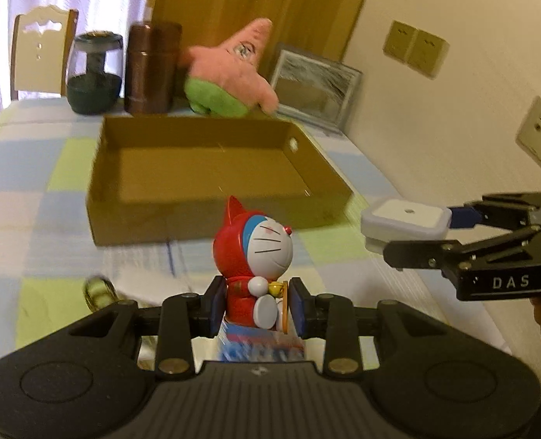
Find the distance between the spot at pixel <321, 50> and the camera. I need it in m. 0.660 meters
From this vantage point, how far off is the spot at pixel <109, 140> in m? 0.400 meters
How far from the spot at pixel <349, 199> is the spot at pixel <109, 140> in m? 0.380 meters
Tell which is farther away: the spot at pixel <458, 285> or the spot at pixel <465, 35>. The spot at pixel <465, 35>
